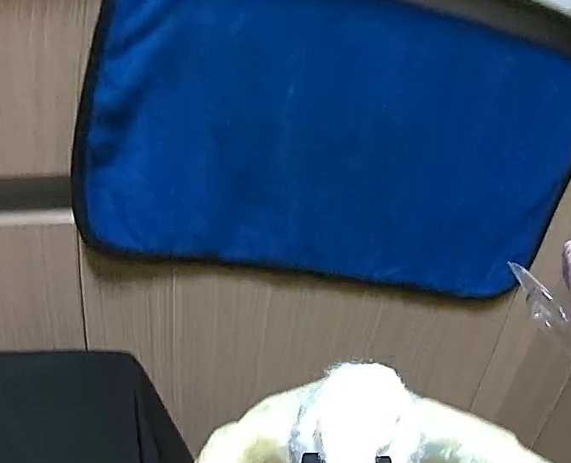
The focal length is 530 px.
The estimated depth of the surface at (x=89, y=215) from the camera is 0.314 metres.
The range from the camera to the surface at (x=123, y=379) is 0.325 metres.
The range from the camera to the surface at (x=302, y=383) is 0.418 metres.
